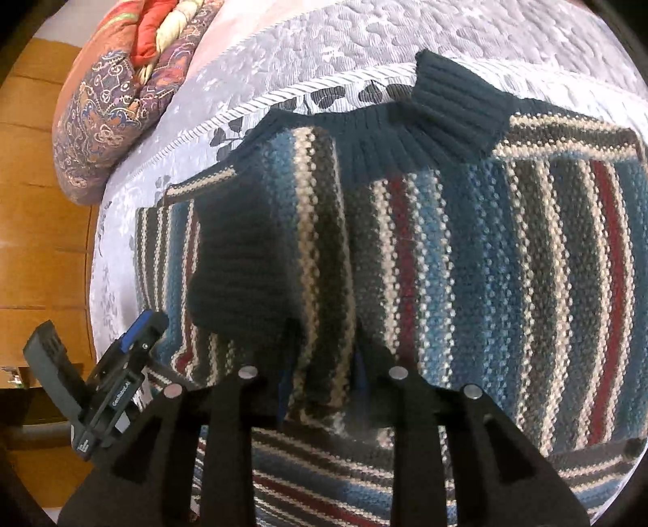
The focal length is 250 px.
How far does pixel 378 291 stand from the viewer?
0.113m

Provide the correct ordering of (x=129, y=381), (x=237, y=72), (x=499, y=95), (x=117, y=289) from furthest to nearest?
(x=117, y=289) > (x=237, y=72) > (x=129, y=381) > (x=499, y=95)

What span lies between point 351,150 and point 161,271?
0.679 feet

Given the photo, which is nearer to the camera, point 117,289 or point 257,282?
point 257,282

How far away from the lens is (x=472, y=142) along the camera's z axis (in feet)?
0.301

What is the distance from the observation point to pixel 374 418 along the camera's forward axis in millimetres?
63

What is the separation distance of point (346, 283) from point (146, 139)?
450 mm

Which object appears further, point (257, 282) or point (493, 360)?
point (257, 282)

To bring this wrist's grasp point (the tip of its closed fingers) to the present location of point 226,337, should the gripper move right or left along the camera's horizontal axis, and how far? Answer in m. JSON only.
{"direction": "left", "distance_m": 0.067}

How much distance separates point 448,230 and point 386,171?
0.045 metres

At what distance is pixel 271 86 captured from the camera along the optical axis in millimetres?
179

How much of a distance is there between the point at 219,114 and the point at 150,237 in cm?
15.0

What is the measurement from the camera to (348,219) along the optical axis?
0.389 ft

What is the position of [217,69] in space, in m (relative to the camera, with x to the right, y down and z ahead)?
(-0.144, -0.264, 0.232)

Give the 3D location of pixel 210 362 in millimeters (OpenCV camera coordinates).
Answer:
(-86, 73, 164)

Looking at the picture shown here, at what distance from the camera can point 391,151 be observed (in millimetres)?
118

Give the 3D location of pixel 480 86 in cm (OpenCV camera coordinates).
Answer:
(7.8, -9.1, 8.2)

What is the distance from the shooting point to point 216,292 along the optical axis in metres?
0.152

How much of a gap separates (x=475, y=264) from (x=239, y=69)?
0.985 feet

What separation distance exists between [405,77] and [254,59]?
0.598 feet

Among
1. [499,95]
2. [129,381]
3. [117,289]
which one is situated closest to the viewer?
[499,95]

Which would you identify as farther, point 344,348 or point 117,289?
point 117,289

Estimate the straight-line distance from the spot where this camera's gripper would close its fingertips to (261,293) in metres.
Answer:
0.042

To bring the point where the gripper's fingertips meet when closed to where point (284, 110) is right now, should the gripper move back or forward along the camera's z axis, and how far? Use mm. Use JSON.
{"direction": "forward", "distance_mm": 29}

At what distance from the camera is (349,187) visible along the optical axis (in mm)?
119

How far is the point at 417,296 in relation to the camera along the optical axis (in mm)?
104

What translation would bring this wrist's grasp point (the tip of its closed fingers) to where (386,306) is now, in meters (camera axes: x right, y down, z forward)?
(0.027, -0.018, -0.018)
